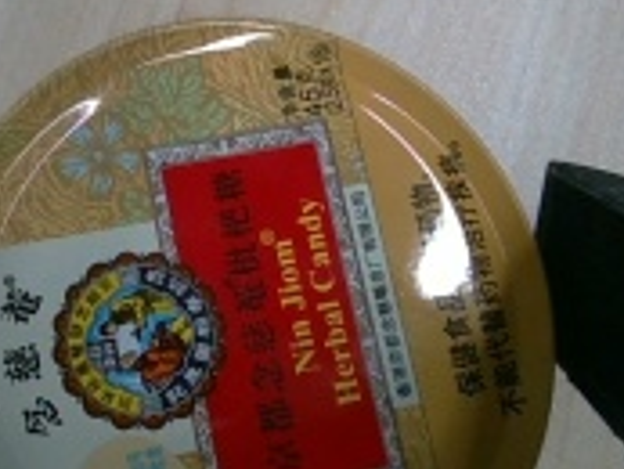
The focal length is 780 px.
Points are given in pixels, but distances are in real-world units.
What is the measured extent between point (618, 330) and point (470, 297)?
0.015 metres

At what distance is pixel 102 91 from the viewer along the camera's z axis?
85 mm

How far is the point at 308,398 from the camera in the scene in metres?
0.087

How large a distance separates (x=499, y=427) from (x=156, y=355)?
38 mm

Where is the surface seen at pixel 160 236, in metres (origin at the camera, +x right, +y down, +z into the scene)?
(-0.017, 0.000, 0.085)

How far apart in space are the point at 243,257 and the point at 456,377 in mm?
26

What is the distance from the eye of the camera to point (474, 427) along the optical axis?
92 mm

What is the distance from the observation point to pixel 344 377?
0.089 m

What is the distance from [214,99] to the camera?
0.088 meters

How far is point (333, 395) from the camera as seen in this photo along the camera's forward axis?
0.289 feet

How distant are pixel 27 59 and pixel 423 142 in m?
0.057

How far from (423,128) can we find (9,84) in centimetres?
5.8

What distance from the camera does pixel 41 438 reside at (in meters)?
0.080

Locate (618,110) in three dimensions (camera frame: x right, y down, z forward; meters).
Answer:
(0.046, -0.020, 0.130)

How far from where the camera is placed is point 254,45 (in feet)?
0.297

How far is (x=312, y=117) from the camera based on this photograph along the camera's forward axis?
0.299 feet

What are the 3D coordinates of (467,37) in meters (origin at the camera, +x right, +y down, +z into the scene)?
(0.023, -0.031, 0.125)

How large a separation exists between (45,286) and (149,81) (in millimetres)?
26

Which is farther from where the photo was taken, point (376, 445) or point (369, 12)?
point (369, 12)

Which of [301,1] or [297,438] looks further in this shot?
[301,1]

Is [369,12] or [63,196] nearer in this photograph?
[63,196]
